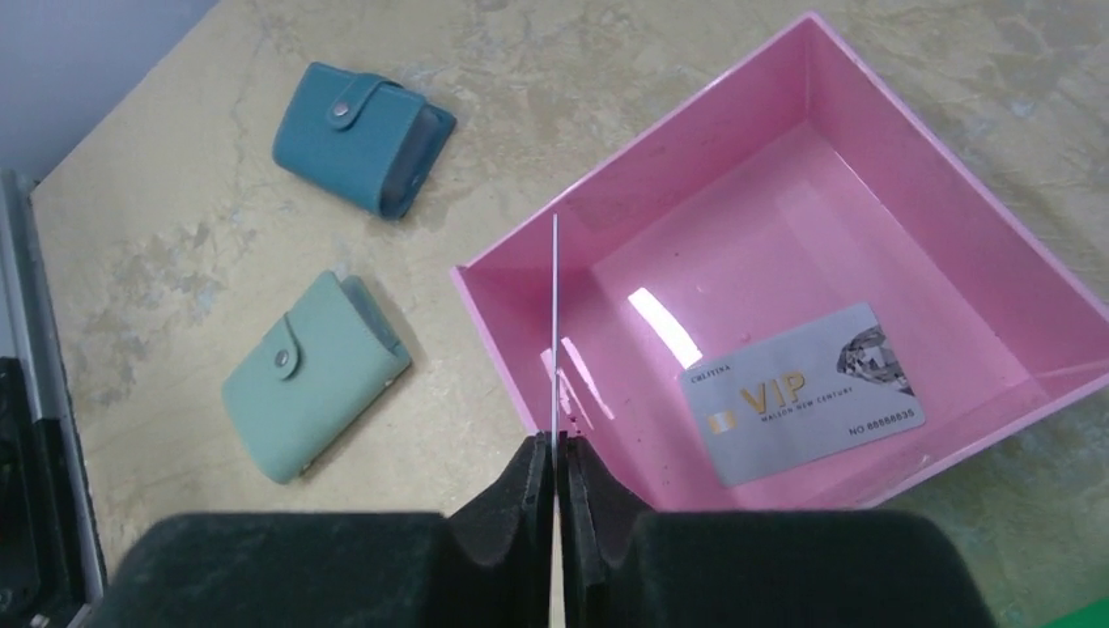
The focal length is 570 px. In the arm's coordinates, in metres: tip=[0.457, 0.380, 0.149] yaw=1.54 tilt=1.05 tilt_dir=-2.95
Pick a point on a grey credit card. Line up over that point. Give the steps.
Grey credit card: pixel (795, 399)
Spot straight below the gripper: (653, 469)
Error right in the image ≈ 0.063 m
Error up in the image ≈ 0.027 m
Image right, in the arm's axes = (cos(yaw), sin(yaw)) = (cos(1.54), sin(1.54)) = (0.031, 1.000)
Image up, in the arm's axes = (-sin(yaw), cos(yaw)) = (-1.000, 0.031)
Move = error right × image right + error up × image up = 0.063 × (0.031, 1.000) + 0.027 × (-1.000, 0.031) = (-0.025, 0.064) m
New position = tip + move = (0.457, 0.380) + (-0.025, 0.064) = (0.432, 0.444) m
Distance to move = √((-0.025)² + 0.064²) = 0.069 m
Already lined up (within 0.02 m)? 0.069 ≥ 0.02, so no
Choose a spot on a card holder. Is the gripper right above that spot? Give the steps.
Card holder: pixel (328, 359)
Spot straight below the gripper: (653, 469)
Error right in the image ≈ -0.176 m
Error up in the image ≈ 0.062 m
Image right, in the arm's axes = (cos(yaw), sin(yaw)) = (cos(1.54), sin(1.54)) = (0.031, 1.000)
Image up, in the arm's axes = (-sin(yaw), cos(yaw)) = (-1.000, 0.031)
Move = error right × image right + error up × image up = -0.176 × (0.031, 1.000) + 0.062 × (-1.000, 0.031) = (-0.067, -0.174) m
New position = tip + move = (0.457, 0.380) + (-0.067, -0.174) = (0.390, 0.206) m
Distance to move = √((-0.067)² + (-0.174)²) = 0.186 m
Lined up (within 0.02 m)? 0.186 ≥ 0.02, so no
